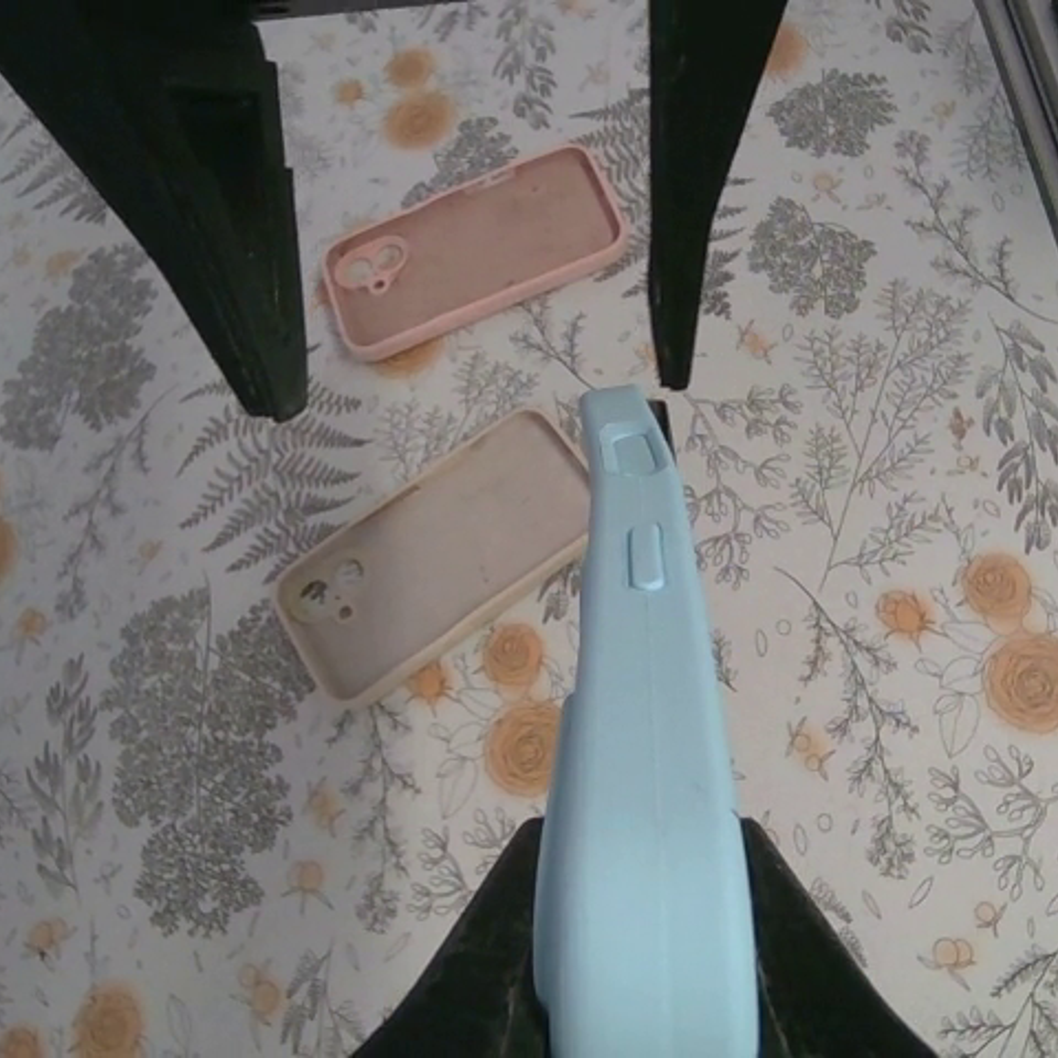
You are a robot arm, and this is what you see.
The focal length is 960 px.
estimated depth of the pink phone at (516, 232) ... 49.0 cm.
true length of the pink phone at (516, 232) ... 15.6 cm.
